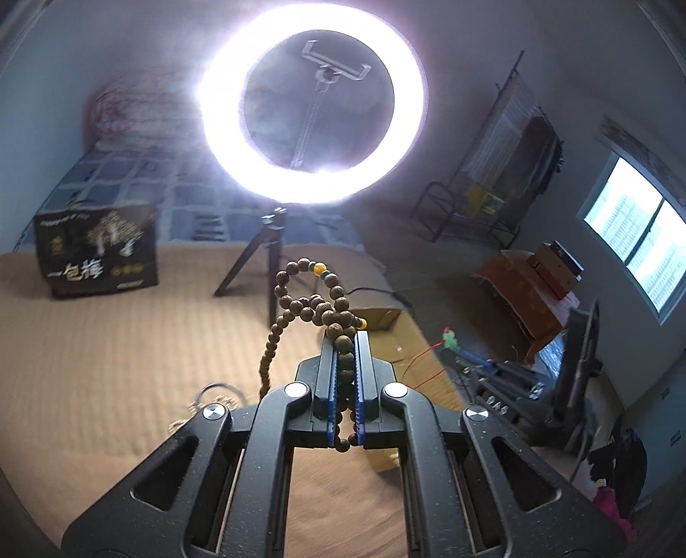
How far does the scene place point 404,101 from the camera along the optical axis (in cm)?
26.9

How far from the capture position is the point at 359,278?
0.63 meters

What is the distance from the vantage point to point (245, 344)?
384mm

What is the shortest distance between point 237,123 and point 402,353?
1.518 feet

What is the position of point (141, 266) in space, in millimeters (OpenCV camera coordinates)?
(-327, -7, 336)

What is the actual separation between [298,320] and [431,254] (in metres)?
1.40

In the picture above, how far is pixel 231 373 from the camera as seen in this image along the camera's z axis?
1.104 ft

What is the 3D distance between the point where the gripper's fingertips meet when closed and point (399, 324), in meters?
0.39

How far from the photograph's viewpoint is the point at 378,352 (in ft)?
1.53

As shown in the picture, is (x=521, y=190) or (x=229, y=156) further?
(x=521, y=190)

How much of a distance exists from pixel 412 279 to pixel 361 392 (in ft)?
4.39

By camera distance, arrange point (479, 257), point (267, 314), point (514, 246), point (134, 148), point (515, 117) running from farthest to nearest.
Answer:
point (514, 246), point (479, 257), point (515, 117), point (134, 148), point (267, 314)

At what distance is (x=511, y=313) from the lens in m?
1.44

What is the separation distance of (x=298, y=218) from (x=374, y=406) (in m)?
0.71

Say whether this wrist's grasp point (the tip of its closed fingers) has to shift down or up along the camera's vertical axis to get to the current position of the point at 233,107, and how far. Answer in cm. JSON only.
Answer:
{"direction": "up", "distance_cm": 21.1}

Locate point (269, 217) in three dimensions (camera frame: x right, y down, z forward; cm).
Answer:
(-10.3, -7.3, 35.1)

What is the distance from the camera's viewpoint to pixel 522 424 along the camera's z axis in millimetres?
131

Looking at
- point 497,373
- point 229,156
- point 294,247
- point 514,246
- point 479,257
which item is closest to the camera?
point 497,373

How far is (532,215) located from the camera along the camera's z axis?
251.9 cm

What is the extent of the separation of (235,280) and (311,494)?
38.5 cm

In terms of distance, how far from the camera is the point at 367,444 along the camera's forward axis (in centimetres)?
6.7

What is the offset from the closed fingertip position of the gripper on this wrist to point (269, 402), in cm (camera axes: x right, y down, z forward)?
(-2.3, 0.6, -5.9)

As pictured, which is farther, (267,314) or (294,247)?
(294,247)

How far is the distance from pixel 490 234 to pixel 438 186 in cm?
138.4

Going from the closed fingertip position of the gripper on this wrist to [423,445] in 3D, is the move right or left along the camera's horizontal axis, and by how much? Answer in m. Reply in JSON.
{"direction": "right", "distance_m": 0.020}

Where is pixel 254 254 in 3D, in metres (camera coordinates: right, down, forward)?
(-0.191, -0.034, 0.544)
